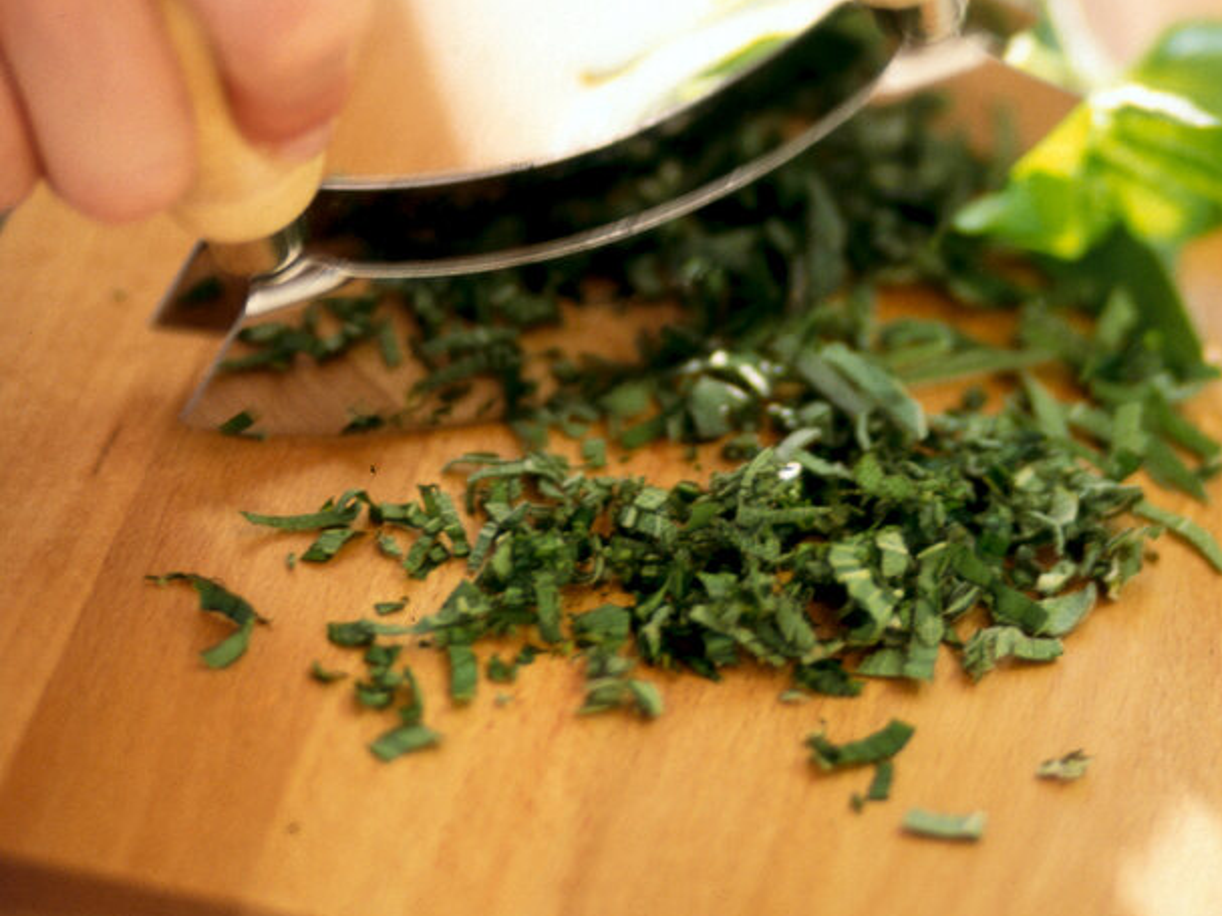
[request] In this picture, how far from the camera is the mezzaluna knife at x=532, y=202?
1) 18.7 cm 2) 34.6 cm 3) 64.1 cm 4) 10.1 cm
[reply] 3) 64.1 cm
[request] Checking: how far is the mezzaluna knife at x=532, y=202 from the spot at pixel x=119, y=578?
1) 11.6 cm 2) 7.1 cm 3) 2.6 cm 4) 4.3 cm
[reply] 1) 11.6 cm
[request] What is the depth value of the spot at pixel x=1154, y=371?
1) 64.0 cm 2) 44.9 cm 3) 31.5 cm
[reply] 1) 64.0 cm
[request] Say the depth of the spot at pixel x=759, y=619.
1) 57.6 cm 2) 35.7 cm 3) 92.9 cm 4) 22.2 cm
[reply] 1) 57.6 cm
